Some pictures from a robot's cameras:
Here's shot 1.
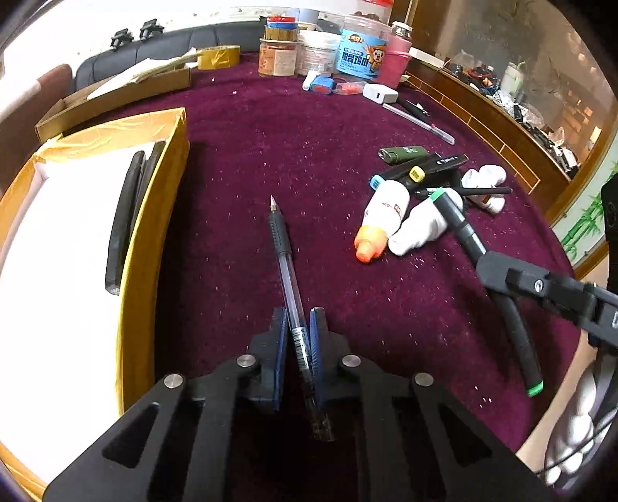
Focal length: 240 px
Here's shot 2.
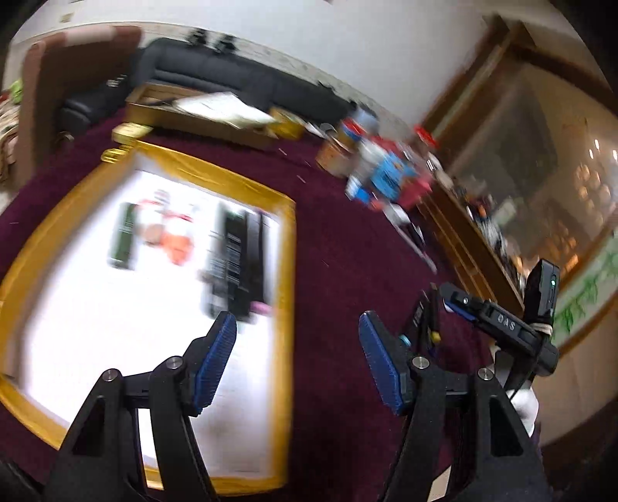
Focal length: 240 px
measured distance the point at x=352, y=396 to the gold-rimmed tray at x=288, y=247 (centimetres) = 16.9
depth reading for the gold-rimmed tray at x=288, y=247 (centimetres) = 24.8
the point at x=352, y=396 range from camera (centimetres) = 20.7
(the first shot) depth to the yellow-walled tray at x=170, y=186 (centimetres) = 14.4
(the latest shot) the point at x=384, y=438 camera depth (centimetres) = 18.4
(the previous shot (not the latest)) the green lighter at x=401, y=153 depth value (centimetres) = 22.7
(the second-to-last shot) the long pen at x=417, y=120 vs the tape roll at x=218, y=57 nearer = long pen
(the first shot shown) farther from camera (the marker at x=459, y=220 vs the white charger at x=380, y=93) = white charger
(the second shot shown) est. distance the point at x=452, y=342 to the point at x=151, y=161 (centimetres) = 56.8
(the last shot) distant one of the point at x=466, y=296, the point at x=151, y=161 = point at x=151, y=161
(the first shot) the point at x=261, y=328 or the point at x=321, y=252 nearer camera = point at x=261, y=328
